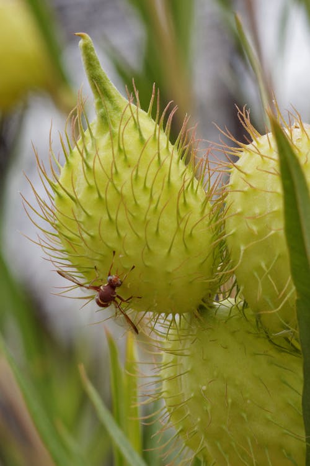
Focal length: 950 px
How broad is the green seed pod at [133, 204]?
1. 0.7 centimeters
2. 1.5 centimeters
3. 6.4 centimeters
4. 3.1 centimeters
4.
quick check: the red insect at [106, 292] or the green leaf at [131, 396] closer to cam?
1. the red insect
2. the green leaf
1.
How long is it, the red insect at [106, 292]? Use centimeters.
1.9 centimeters
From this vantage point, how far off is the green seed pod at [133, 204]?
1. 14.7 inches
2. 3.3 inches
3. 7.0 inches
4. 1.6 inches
3.
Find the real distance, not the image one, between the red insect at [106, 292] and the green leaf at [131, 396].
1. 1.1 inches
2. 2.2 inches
2.
